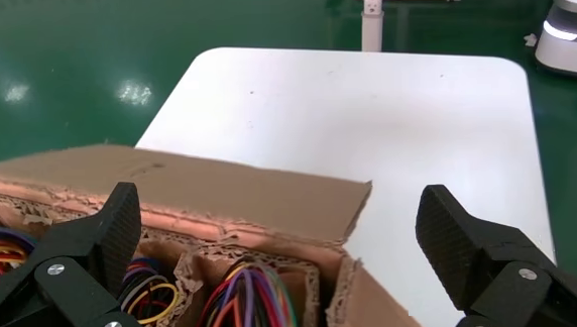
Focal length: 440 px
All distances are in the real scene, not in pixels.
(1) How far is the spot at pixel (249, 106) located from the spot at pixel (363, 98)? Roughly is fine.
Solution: It's about 0.2 m.
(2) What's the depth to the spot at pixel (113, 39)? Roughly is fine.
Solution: The camera is 2.2 m from the spot at pixel (113, 39).
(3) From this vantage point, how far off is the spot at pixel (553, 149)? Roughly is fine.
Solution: It's roughly 1.4 m from the lens.
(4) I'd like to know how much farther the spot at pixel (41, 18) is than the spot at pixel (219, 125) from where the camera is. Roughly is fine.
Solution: Depth difference is 1.6 m.
